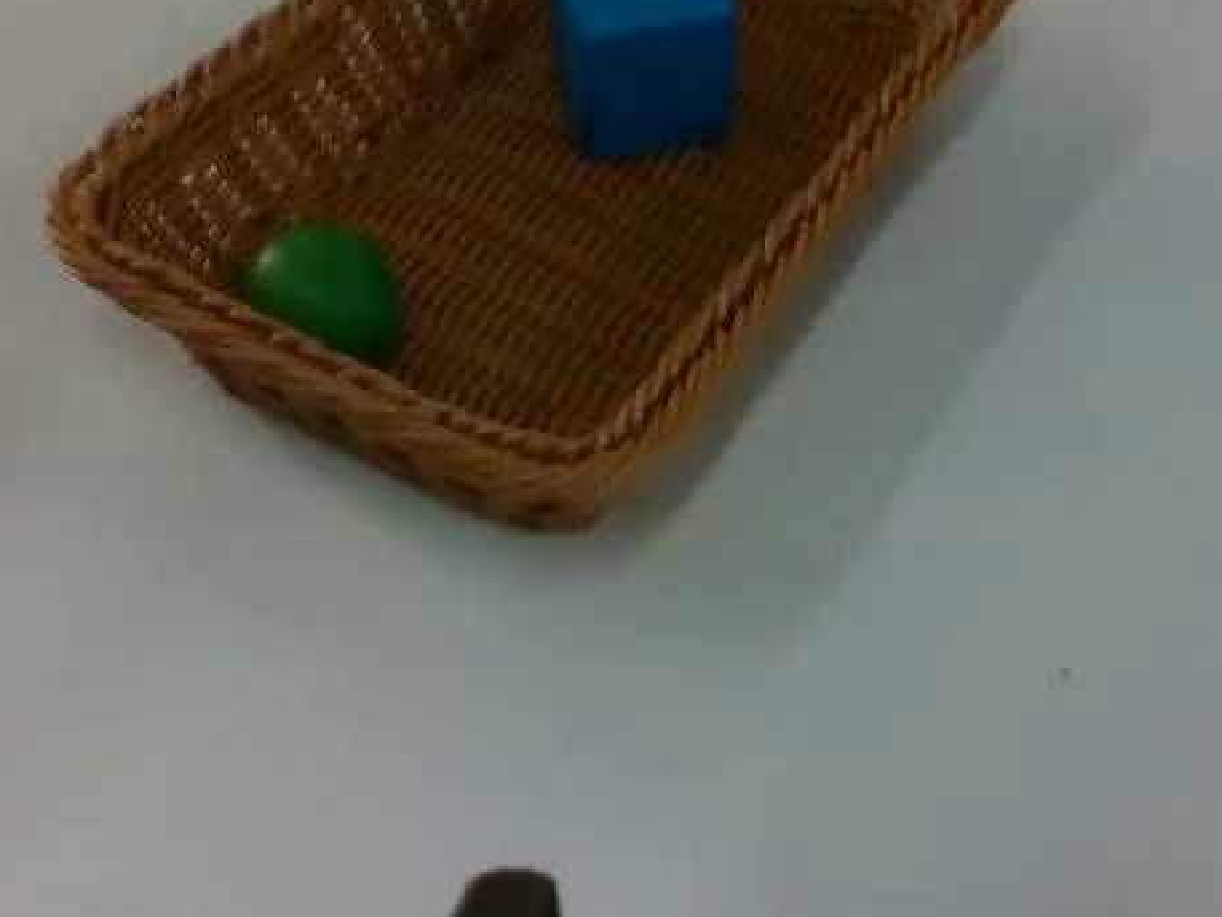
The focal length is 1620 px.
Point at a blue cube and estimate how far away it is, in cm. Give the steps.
Position in the image: (643, 36)
Opposite edges: (553, 47), (736, 25)
Apparent span = sqrt((736 - 553)^2 + (47 - 25)^2) = 184 px
Physical span: about 5.8 cm
Distance from the camera = focal length * physical span / apparent span = 1620 * 5.8 / 184 = 51.1 cm
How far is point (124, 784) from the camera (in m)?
0.412
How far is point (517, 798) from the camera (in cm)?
41.5
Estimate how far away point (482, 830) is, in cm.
41.0
